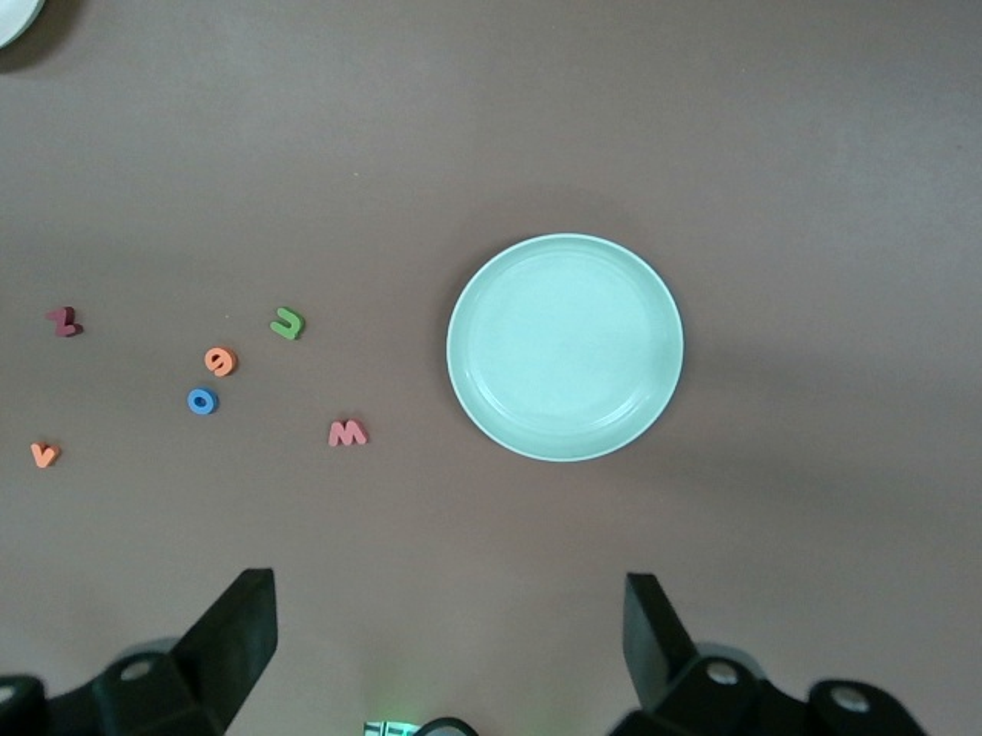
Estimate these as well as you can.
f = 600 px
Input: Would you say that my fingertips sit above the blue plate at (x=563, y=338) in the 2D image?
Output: no
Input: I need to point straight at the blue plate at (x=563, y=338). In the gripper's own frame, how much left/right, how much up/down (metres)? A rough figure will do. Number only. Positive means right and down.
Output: [0.07, -0.05]
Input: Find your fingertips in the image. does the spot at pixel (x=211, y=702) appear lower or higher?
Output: lower
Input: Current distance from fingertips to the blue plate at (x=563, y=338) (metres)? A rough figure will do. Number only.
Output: 0.37
